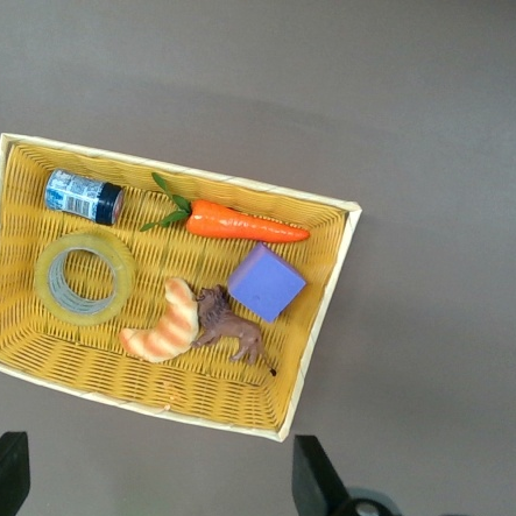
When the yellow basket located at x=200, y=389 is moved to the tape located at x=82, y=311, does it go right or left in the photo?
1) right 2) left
2
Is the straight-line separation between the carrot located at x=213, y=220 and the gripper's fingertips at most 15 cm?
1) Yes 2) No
2
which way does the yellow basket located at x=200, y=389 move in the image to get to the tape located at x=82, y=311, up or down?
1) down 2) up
2
